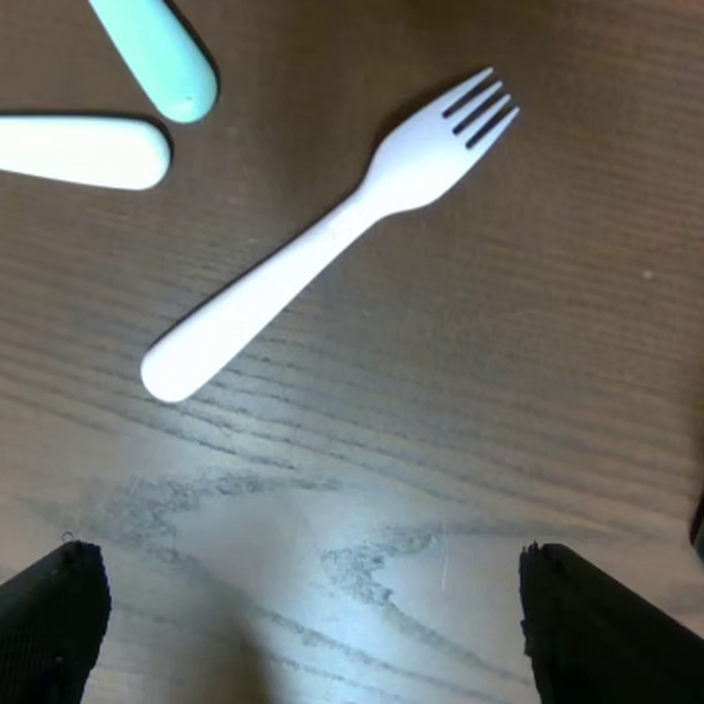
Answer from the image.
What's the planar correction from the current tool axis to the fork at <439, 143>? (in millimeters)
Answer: right by 43, up by 43
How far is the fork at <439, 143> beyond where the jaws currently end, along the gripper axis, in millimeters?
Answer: 143
